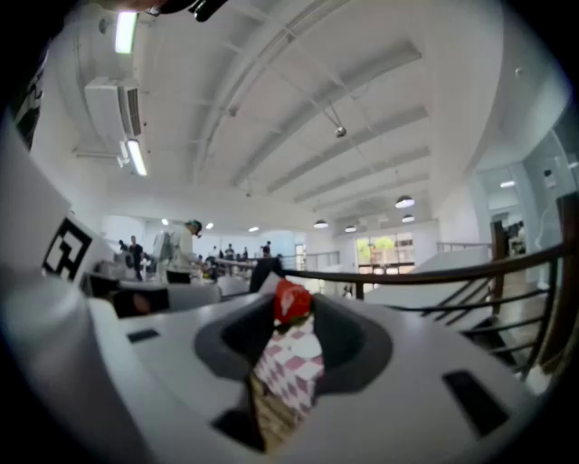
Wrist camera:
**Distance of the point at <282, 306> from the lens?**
Estimated at 9.9 centimeters.

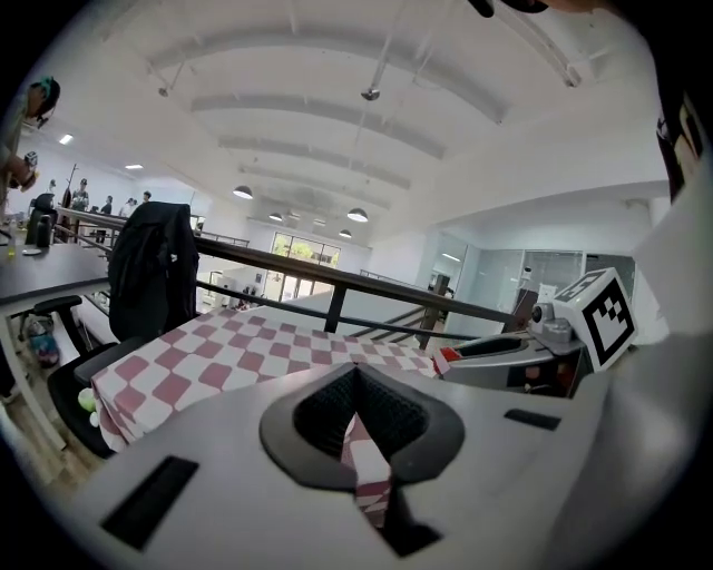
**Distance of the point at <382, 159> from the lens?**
Estimated at 321.4 centimeters.

